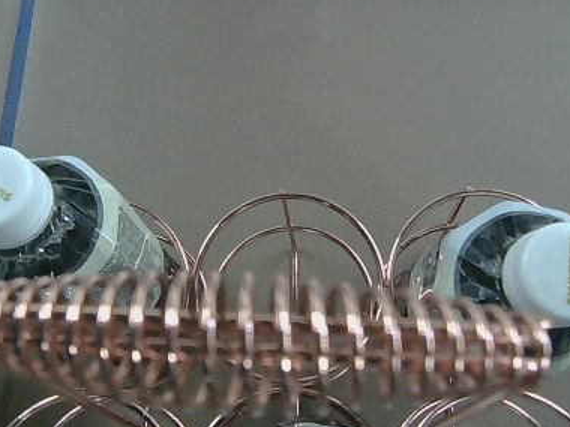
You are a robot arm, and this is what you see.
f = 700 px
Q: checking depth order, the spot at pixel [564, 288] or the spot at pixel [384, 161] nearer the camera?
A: The spot at pixel [564, 288].
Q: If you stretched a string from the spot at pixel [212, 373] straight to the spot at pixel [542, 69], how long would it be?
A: 41.5 centimetres.
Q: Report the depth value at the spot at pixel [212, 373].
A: 10.2 centimetres.
